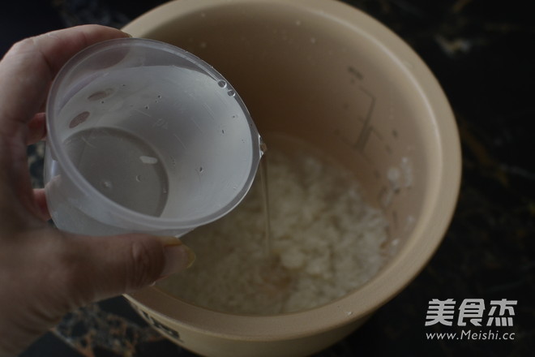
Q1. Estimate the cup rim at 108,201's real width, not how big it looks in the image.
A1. 8.1 centimetres

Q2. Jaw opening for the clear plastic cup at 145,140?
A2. 8.9 centimetres

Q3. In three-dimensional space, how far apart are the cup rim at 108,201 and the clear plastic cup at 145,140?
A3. 8.7 centimetres

